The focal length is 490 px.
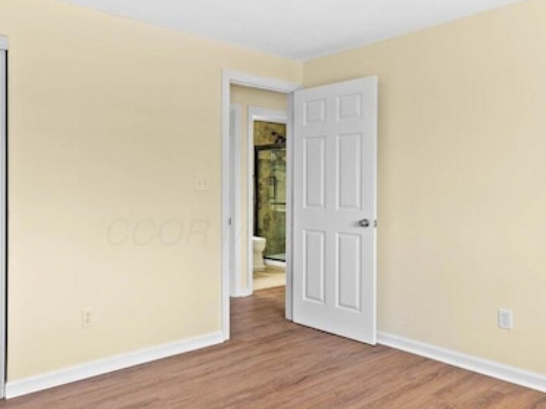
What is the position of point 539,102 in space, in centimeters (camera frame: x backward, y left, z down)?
(-331, -158, -61)

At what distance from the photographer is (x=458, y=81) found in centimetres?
367

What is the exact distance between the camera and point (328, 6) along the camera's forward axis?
3312 mm

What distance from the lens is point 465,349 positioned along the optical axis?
3607mm

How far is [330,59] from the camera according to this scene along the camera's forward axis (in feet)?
14.5

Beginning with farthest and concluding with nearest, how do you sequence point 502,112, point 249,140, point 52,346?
point 249,140 > point 502,112 > point 52,346

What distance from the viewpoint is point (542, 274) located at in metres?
3.30

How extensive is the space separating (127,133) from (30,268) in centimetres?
110

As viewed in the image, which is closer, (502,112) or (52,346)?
(52,346)

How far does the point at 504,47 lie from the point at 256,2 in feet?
5.24

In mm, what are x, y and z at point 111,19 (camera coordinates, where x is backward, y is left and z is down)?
(-3216, 1076, -1221)

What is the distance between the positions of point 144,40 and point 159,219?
4.13 feet

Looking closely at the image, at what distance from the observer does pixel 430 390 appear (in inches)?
123

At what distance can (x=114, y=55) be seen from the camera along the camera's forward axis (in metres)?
3.23

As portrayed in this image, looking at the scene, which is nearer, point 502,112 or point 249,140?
point 502,112

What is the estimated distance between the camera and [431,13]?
3541mm

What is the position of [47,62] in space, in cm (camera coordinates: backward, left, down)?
(-288, 137, -86)

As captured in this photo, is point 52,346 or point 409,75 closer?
point 52,346

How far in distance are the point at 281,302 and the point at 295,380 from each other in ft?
7.45

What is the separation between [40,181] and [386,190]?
2598 millimetres

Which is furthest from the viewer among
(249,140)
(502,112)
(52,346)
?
(249,140)

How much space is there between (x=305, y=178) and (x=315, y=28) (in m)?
1.27

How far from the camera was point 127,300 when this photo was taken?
10.9 ft
